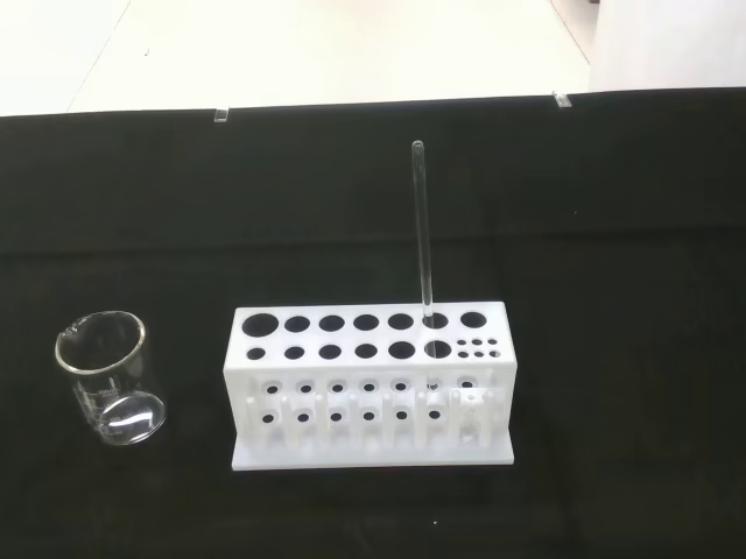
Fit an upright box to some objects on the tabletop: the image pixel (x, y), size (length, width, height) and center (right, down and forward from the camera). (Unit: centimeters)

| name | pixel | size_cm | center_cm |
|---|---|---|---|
| white test tube rack | [353, 386] | [22.5, 9.7, 8.9] | [-0.1, 8.9, 59.0] |
| clear glass beaker | [103, 354] | [6.5, 6.2, 9.4] | [-21.4, 8.5, 59.8] |

